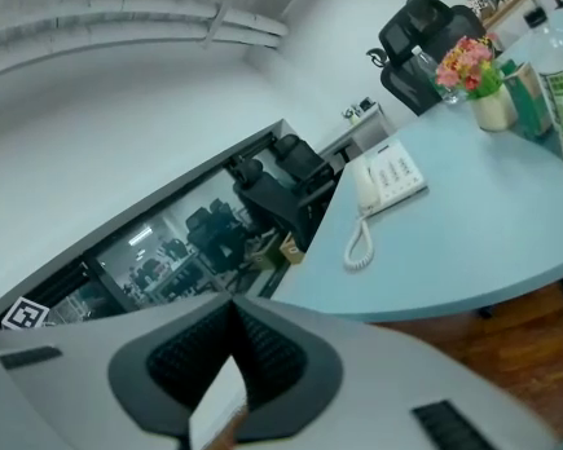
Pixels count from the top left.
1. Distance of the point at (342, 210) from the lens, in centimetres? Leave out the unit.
63.7
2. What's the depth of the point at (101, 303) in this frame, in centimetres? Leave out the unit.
93.6
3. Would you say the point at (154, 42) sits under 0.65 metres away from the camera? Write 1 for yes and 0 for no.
0
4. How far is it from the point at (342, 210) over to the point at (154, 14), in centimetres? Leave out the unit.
209.9
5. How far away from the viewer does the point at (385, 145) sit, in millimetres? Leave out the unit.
766
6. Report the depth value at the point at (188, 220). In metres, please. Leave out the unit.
1.604
